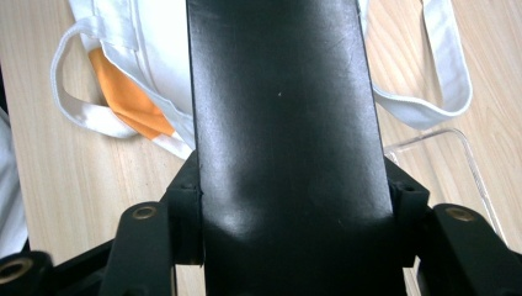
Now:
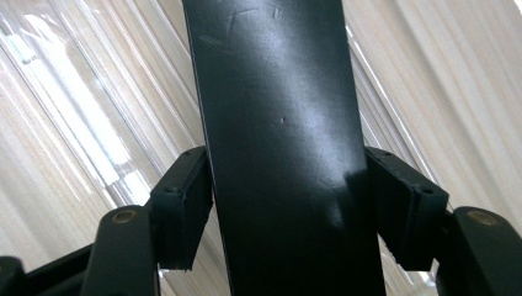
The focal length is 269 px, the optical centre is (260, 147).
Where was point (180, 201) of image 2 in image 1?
on the gripper
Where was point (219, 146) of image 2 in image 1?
moved
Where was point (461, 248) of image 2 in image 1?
on the gripper
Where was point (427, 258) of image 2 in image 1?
on the gripper
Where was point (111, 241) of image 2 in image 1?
on the gripper
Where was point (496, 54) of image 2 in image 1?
out of view
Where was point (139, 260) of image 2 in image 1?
on the gripper
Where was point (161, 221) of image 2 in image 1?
on the gripper
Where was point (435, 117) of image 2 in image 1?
out of view
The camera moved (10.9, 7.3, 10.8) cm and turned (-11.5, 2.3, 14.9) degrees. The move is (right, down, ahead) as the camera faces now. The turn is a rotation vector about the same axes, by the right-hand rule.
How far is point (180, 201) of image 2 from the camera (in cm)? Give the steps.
Match in image 1: it moves with the camera, so can't triangulate
Depth by eye ≈ 6.6 cm
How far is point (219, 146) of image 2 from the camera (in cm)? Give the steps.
Match in image 1: it moved, so can't triangulate
Depth by eye ≈ 7.6 cm
